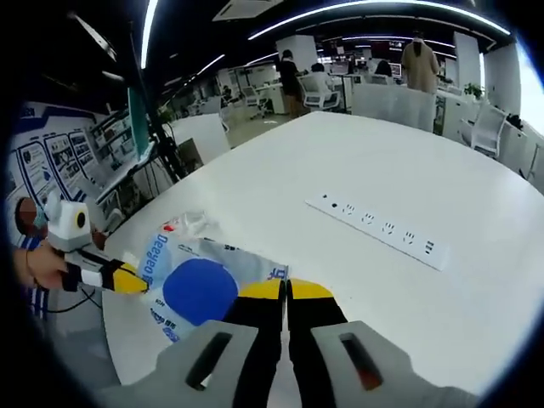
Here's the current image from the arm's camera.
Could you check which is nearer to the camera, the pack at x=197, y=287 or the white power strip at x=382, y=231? the pack
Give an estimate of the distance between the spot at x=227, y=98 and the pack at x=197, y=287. around 564.4 centimetres
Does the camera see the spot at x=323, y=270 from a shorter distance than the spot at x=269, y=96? yep
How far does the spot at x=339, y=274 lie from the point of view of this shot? around 23.2 centimetres
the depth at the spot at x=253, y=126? around 377.8 centimetres
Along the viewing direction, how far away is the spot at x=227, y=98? around 462.5 centimetres
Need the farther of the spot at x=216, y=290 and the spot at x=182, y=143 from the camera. the spot at x=182, y=143
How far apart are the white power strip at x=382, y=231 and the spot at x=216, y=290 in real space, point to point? around 26.6 centimetres
